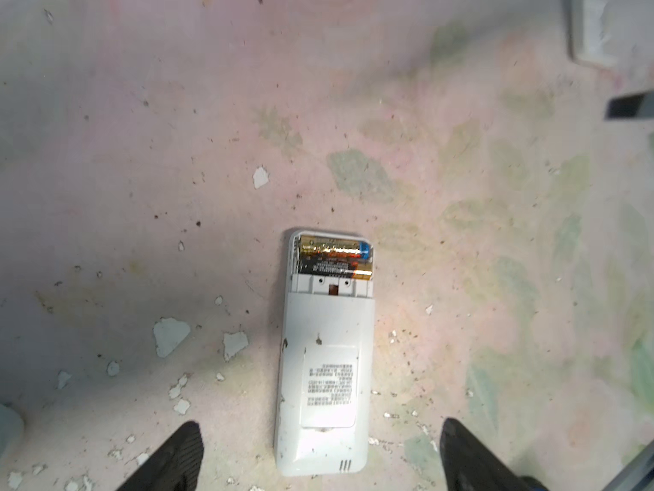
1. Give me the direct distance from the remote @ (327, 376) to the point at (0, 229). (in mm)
Roughly 186 mm.
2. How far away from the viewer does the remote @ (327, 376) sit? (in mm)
Roughly 160 mm.
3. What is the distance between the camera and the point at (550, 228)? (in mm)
Roughly 231 mm.
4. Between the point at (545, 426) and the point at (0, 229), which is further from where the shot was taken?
The point at (545, 426).
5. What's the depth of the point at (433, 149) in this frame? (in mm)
Roughly 213 mm.
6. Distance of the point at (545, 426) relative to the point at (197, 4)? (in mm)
Roughly 357 mm.
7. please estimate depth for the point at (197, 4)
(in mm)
Roughly 183 mm.
